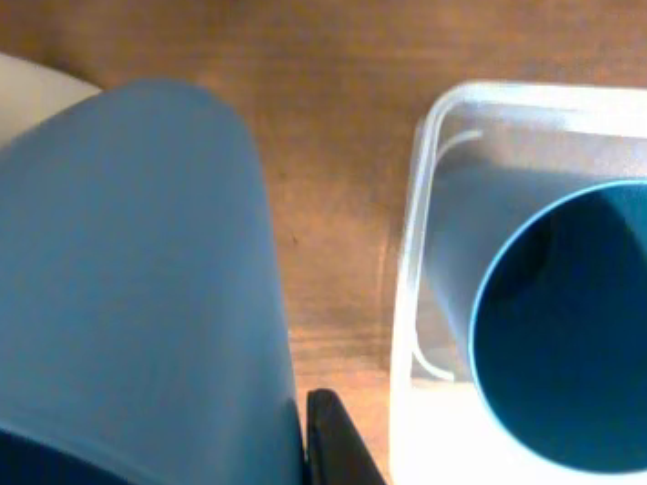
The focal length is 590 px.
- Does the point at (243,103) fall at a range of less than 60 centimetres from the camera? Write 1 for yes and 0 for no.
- 1
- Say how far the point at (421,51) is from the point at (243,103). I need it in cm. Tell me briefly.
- That's roughly 10.3 centimetres.
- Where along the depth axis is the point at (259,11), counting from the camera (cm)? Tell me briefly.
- The depth is 31.8 centimetres.
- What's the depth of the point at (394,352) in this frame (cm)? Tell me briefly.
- That's 35.8 centimetres.
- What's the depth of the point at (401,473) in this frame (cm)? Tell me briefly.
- About 37.4 centimetres from the camera.
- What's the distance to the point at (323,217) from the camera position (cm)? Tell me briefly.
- It's about 34.1 centimetres away.
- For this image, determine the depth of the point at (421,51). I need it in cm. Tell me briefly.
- Somewhere near 32.2 centimetres.
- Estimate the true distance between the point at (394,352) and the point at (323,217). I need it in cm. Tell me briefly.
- It's about 9.2 centimetres.
